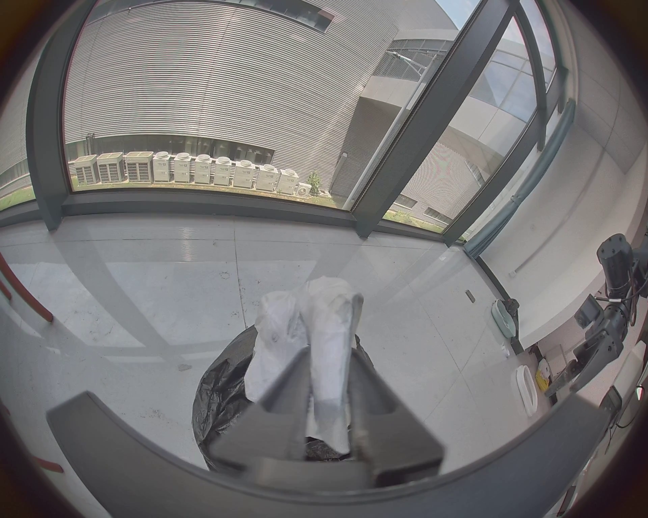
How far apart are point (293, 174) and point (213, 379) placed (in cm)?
74.5

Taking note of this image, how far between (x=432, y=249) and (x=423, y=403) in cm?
130.6

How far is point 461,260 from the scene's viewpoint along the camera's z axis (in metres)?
1.724

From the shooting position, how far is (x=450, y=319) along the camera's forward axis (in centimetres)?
84.3

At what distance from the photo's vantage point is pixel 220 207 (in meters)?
0.593

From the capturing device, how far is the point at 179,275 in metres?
0.405

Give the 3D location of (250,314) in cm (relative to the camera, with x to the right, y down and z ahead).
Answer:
(-19.6, 14.7, 43.7)

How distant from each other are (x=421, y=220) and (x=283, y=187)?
119.3cm

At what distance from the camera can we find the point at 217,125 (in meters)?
0.440

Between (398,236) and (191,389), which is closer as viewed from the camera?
(191,389)

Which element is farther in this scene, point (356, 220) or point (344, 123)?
point (356, 220)

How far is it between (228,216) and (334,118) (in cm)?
57.0

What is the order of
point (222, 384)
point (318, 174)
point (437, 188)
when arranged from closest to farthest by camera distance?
point (222, 384)
point (318, 174)
point (437, 188)

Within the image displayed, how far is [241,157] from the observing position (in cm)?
56.2

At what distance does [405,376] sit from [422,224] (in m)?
1.300

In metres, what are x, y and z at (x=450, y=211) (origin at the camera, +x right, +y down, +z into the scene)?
(1.228, -0.459, 1.440)

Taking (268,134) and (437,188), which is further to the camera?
(437,188)

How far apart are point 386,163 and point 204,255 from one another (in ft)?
2.927

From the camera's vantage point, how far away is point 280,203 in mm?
752

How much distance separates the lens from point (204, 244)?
50.4cm

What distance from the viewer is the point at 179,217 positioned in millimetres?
519

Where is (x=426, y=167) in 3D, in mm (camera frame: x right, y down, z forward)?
(646, -579, 926)

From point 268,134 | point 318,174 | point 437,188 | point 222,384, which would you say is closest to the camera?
point 222,384
